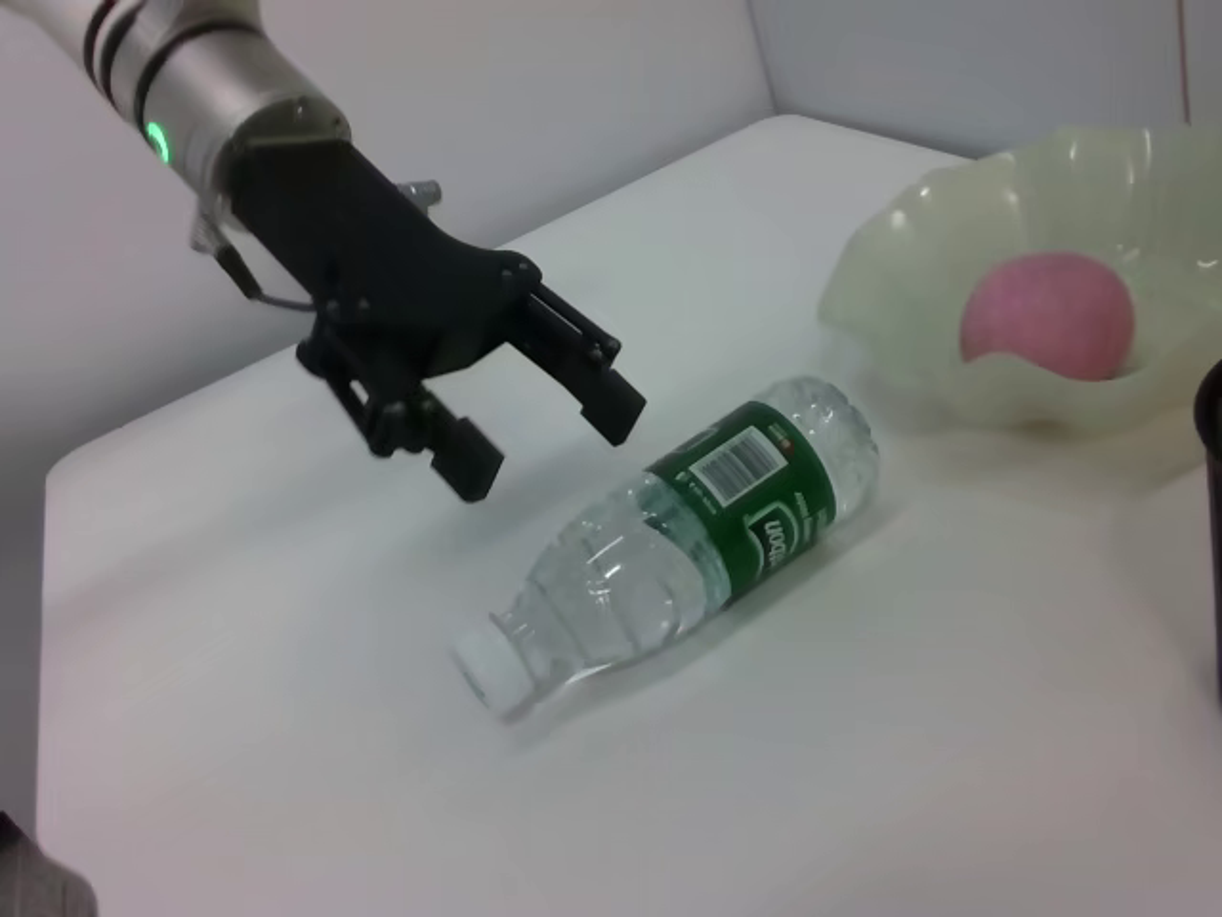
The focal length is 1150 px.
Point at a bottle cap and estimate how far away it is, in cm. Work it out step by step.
Location: (493, 669)
Opposite edges: (470, 633), (520, 708)
Size in the image = sqrt((520 - 470)**2 + (708 - 633)**2) = 90 px
Physical size ~ 3.3 cm
Depth = focal length * physical size / size in the image = 1150 * 3.3 / 90 = 42.2 cm
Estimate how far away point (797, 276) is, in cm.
67.0
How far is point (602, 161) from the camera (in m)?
0.90
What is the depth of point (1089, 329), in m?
0.46
